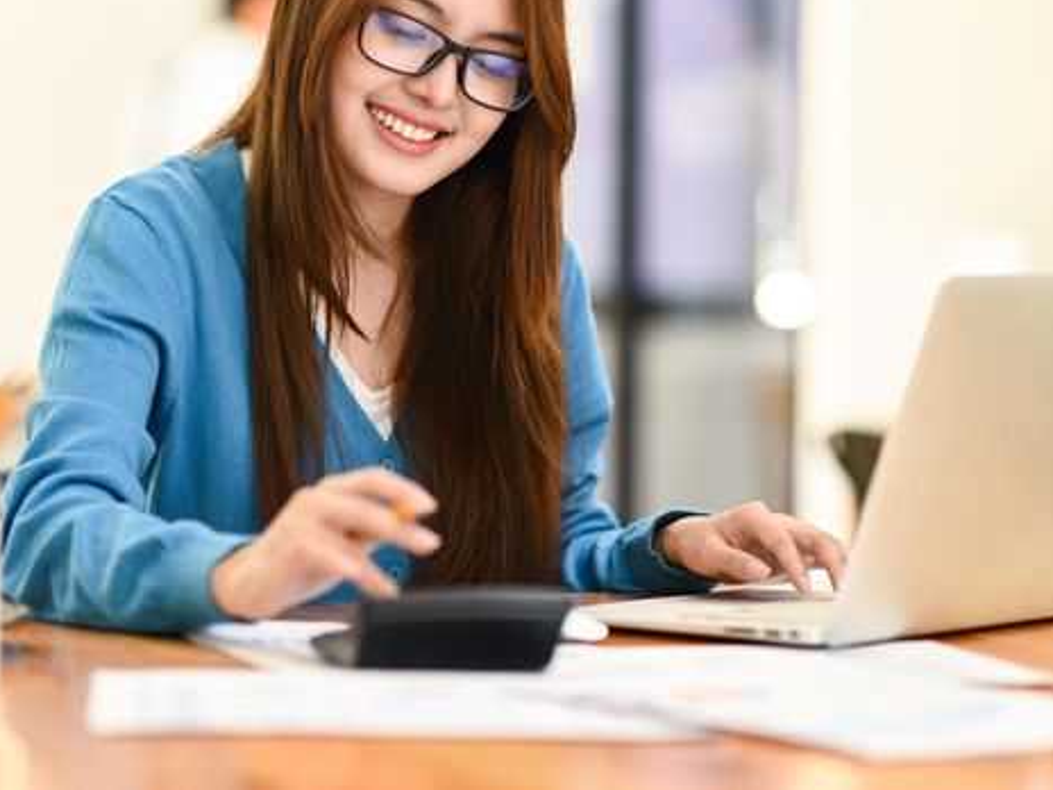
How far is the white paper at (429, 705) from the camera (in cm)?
194.9
